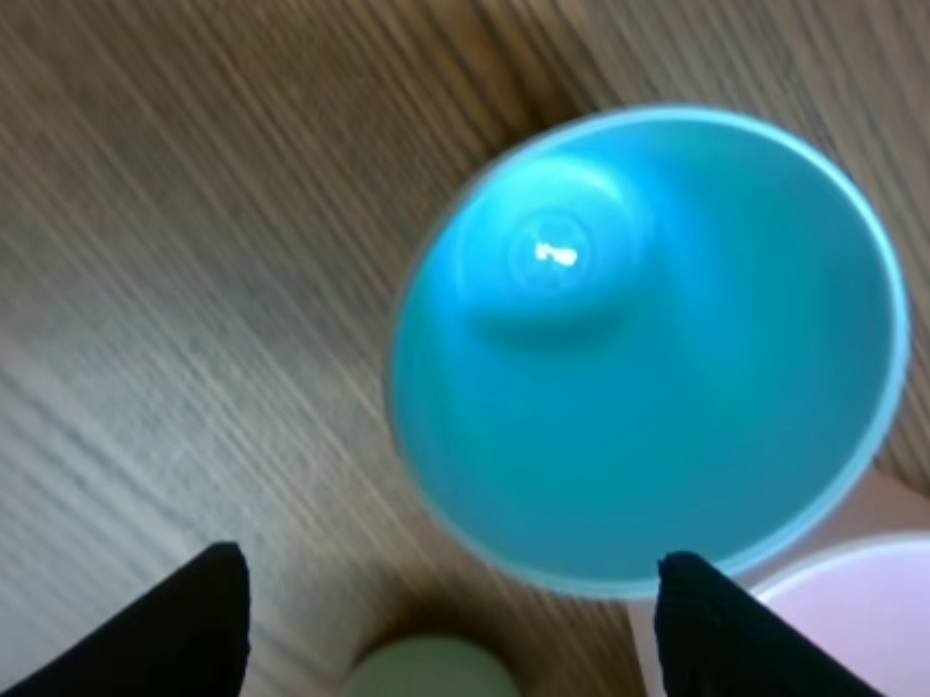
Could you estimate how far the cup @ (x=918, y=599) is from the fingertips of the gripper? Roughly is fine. about 8 centimeters
